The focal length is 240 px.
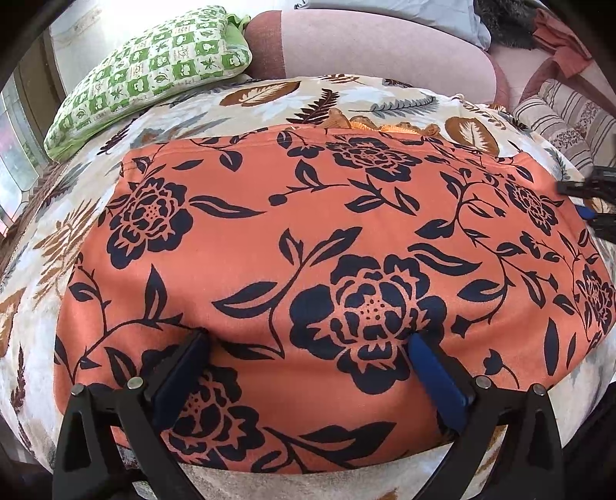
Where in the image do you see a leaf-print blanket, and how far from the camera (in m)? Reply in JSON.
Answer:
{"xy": [269, 92], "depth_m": 0.336}

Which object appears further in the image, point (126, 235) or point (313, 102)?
point (313, 102)

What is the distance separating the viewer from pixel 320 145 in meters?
0.182

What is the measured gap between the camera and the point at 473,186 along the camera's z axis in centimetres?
15.4

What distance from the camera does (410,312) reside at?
0.103 metres

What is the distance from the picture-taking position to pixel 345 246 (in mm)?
121

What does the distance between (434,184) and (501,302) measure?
3.93 inches

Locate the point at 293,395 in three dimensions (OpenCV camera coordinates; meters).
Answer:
(-0.006, 0.056, 0.089)

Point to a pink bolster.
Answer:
(385,46)

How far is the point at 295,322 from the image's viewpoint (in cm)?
10.4

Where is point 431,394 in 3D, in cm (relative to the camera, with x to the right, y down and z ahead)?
(5.1, 5.4, 7.6)

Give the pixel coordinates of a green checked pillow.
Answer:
[153,65]

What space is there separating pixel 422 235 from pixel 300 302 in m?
0.079

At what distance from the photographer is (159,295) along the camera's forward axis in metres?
0.107

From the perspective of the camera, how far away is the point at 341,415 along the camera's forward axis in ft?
0.273

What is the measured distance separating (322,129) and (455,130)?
0.791 ft

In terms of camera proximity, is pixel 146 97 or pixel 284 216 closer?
pixel 284 216

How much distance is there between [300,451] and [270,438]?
0.014 metres

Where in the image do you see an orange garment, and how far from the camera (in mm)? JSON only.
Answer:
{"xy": [308, 215], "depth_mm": 134}

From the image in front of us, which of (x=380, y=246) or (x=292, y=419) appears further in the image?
(x=380, y=246)

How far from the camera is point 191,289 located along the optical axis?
0.361ft
